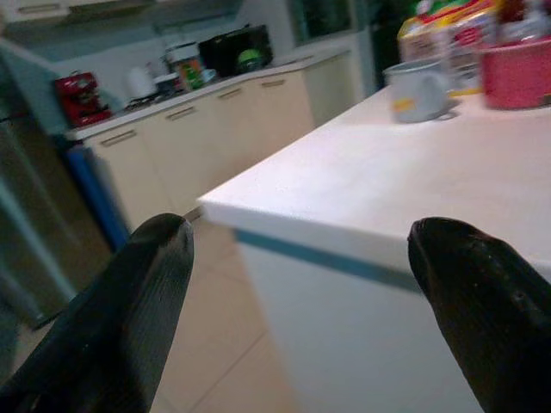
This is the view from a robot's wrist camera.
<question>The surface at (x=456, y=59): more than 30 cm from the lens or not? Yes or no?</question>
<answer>Yes</answer>
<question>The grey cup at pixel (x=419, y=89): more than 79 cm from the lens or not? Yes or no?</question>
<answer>No</answer>
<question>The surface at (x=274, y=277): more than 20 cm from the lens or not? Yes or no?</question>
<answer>Yes</answer>
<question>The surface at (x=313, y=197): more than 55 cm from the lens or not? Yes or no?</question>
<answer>No</answer>
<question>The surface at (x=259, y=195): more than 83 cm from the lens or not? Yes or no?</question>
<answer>No</answer>
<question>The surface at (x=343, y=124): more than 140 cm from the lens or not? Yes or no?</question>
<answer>No</answer>
